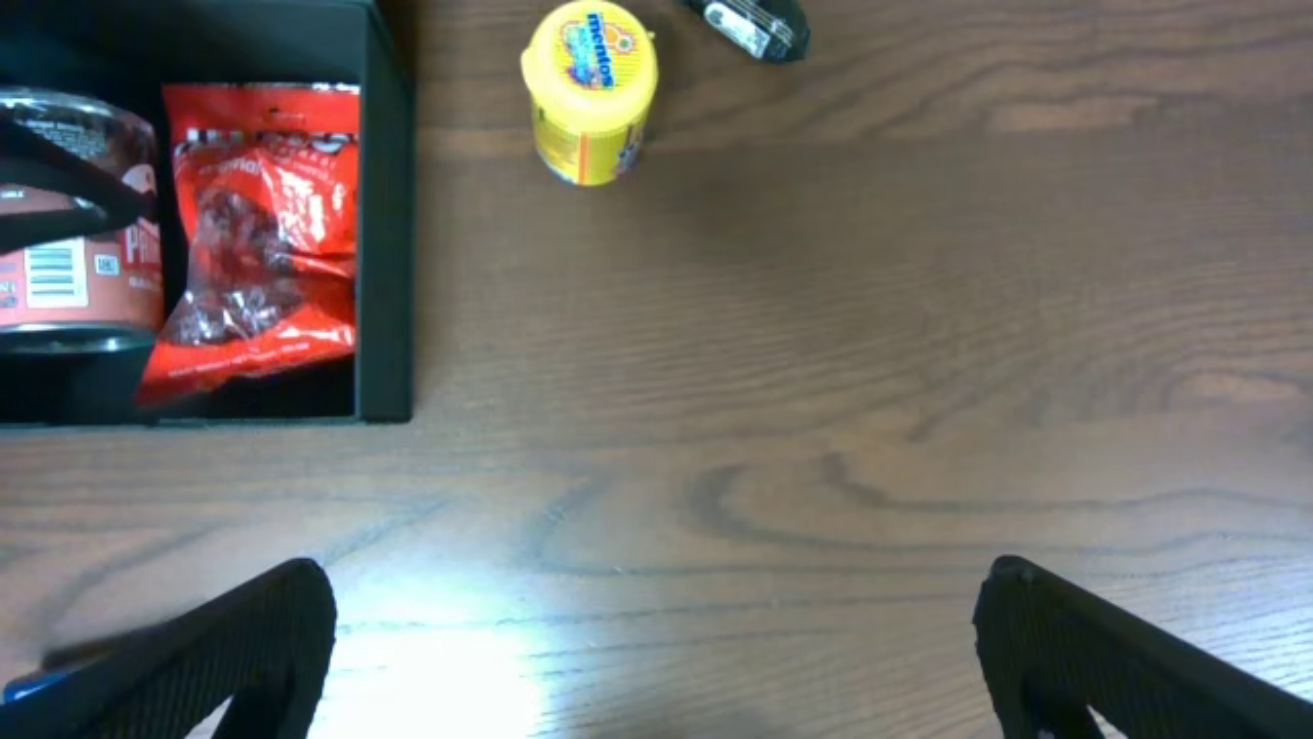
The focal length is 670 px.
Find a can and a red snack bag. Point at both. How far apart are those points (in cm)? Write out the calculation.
Can: pixel (589, 54), depth ≈ 27.9 cm
Red snack bag: pixel (267, 136), depth ≈ 31.1 cm
Offset across the image ≈ 15.6 cm
Depth offset = 31.1 - 27.9 = 3.2 cm
Straight-line distance = sqrt(offset across the image^2 + depth offset^2) = sqrt(15.6^2 + 3.2^2) = 15.9 cm
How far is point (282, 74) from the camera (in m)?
0.32
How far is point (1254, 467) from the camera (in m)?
0.41
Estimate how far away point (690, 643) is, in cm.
35.5
